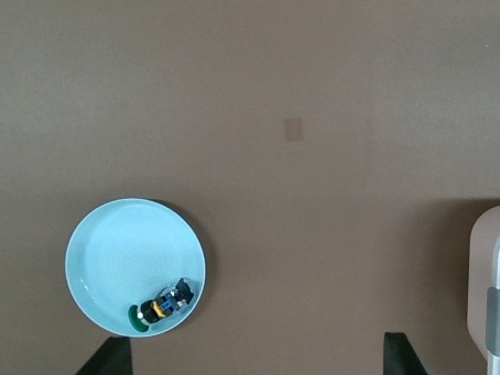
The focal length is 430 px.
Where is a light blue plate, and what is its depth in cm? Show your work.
Pixel: (131, 249)
Opposite edges: (85, 218), (185, 318)
Apparent span = √((185 - 85)² + (318 - 218)²) = 141 px
Physical span ≈ 18.5 cm
Distance = focal length × physical span / apparent span = 430 × 18.5 / 141 = 56.4 cm
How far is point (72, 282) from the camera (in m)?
0.56
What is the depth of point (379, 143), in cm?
54.8
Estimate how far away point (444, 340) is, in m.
0.56
